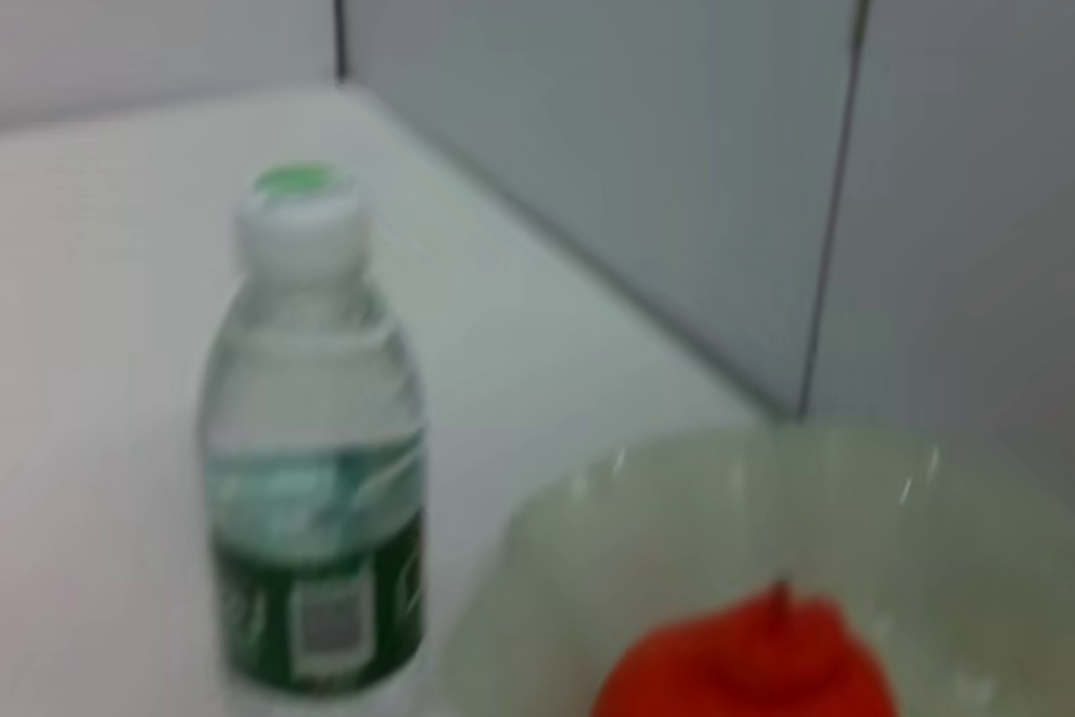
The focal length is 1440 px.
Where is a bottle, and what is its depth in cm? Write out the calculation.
Location: (311, 421)
Opposite edges: (203, 469), (422, 461)
Apparent span = √((422 − 203)² + (469 − 461)²) = 219 px
Actual span ≈ 5.6 cm
Distance from the camera = focal length × actual span ÷ apparent span = 1440 × 5.6 ÷ 219 = 36.8 cm
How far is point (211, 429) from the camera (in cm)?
37.8
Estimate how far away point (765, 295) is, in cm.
57.3
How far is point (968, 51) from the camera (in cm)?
44.9
